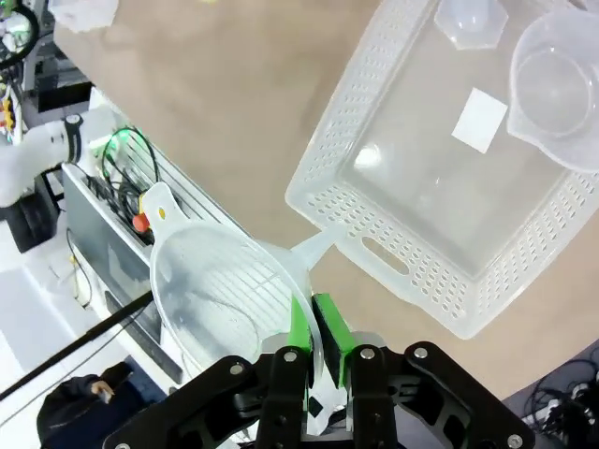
how far away is the funnel seen at (214,281) from the camera in this shot
Answer: about 0.170 m
Which has the larger distance to the camera, the surface at (132,410) or the surface at (531,166)?
Answer: the surface at (132,410)
Camera-to-surface at (344,18) range?
Answer: about 0.289 m
